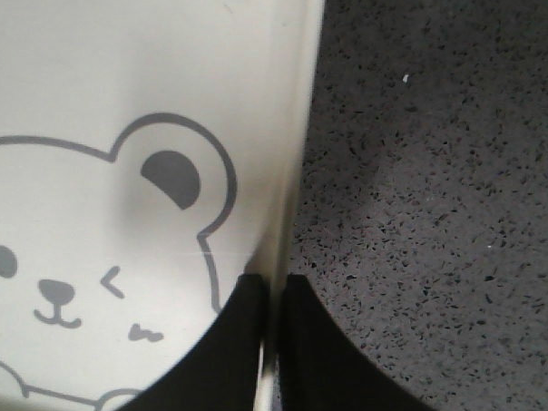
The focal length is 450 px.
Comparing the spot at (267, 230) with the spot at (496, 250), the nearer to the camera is the spot at (267, 230).
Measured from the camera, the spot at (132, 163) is 12.5 centimetres away.
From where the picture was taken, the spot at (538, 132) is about 18.8 centimetres away.
